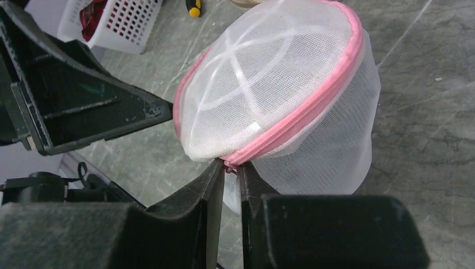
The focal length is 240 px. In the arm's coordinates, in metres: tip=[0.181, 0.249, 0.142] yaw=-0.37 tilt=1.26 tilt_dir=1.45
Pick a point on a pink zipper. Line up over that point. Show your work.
Pink zipper: pixel (303, 112)
Going straight down, the gripper lands at: (315, 182)
Gap right in the picture ~ 0.052 m (measured parallel to the ground, though from here the point appears left of the landing spot)
Gap up in the picture ~ 0.019 m
Picture right, in the arm's axes = (cos(yaw), sin(yaw)) = (cos(-0.37), sin(-0.37)) = (0.932, -0.362)
Picture up, in the arm's axes = (-sin(yaw), cos(yaw)) = (0.362, 0.932)
Move = gap right * picture right + gap up * picture up = 0.052 * (0.932, -0.362) + 0.019 * (0.362, 0.932) = (0.055, -0.001) m
Goal = tip + move = (0.181, 0.249) + (0.055, -0.001) = (0.236, 0.248) m
Length of the move = sqrt(0.055**2 + (-0.001)**2) = 0.055 m
Lined up before the move (within 0.02 m)? 0.055 >= 0.02, so no
